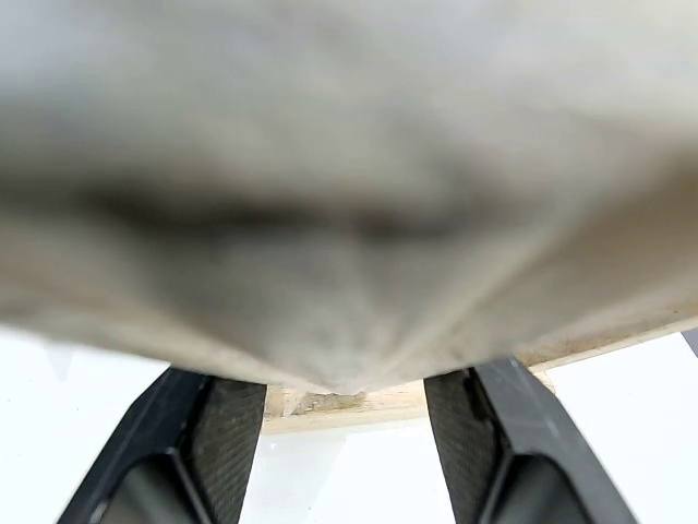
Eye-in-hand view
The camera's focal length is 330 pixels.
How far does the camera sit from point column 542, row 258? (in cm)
Around 6.1 centimetres.
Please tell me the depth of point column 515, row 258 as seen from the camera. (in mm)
Around 61 millimetres.
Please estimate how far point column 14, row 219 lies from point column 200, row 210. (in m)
Around 0.041 metres.
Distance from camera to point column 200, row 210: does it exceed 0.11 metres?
No.
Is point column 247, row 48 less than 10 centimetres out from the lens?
Yes.
